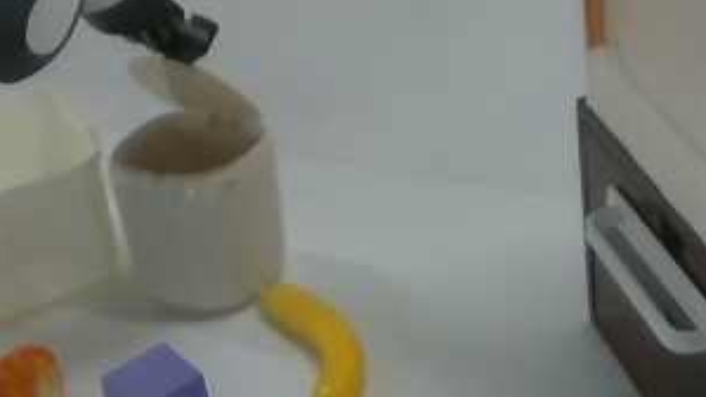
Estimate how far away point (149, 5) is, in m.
1.09
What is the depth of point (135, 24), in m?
1.10
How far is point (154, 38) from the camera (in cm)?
114.7
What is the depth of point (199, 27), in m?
1.14
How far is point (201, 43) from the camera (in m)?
1.13
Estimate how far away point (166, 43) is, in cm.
116.9
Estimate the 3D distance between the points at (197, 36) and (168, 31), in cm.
2.3
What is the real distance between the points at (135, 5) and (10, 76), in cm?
16.0
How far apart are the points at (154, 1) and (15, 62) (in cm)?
18.2
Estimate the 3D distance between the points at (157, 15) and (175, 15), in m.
0.03
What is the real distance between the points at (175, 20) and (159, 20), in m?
0.02
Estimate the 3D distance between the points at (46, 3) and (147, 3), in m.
0.16
